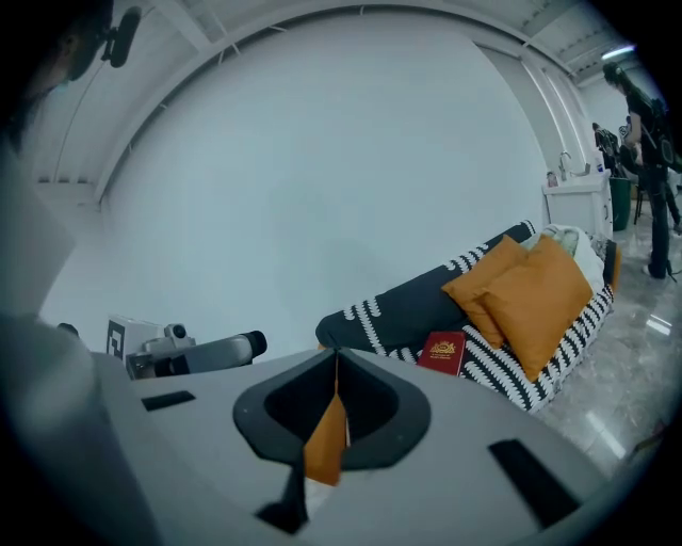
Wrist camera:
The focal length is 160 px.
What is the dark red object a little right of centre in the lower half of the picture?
It is a small booklet with a gold emblem that looks like a passport.

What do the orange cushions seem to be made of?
Soft fabric

distance from the surface at x=420, y=270 to the surface at x=411, y=174 in cm?
About 46.7cm.

I'm wondering how far the book @ x=441, y=351 is from the surface at x=441, y=352. [cm]
About 0.5cm.

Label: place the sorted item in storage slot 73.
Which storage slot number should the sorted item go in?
The sorted item should go in storage slot 73.

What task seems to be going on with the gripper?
Possibly reaching for items on a sofa

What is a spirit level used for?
A spirit level is used to check whether a surface is perfectly horizontal or vertical.

Estimate how far from the lens the surface at x=411, y=174 is. [cm]
About 66.3cm.

Camera distance of the surface at x=287, y=199 in cm?
About 69.3cm.

